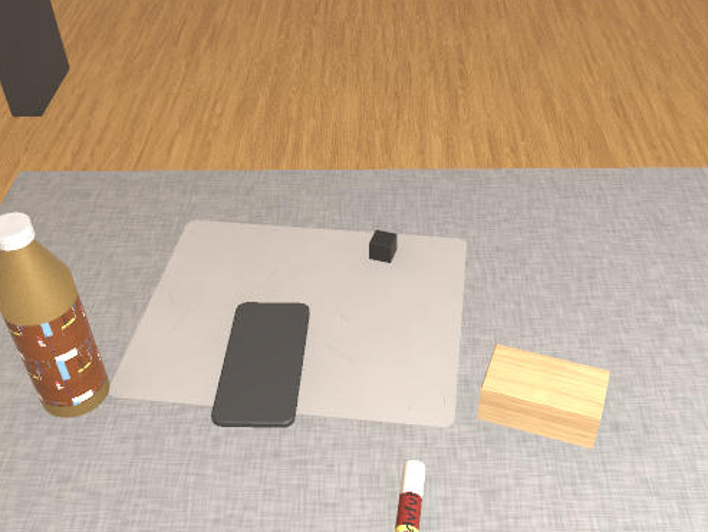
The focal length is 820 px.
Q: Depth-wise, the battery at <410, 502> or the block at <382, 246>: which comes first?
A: The battery
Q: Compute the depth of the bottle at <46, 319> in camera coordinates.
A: 25.8 inches
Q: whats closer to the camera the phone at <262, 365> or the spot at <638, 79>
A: The phone at <262, 365>
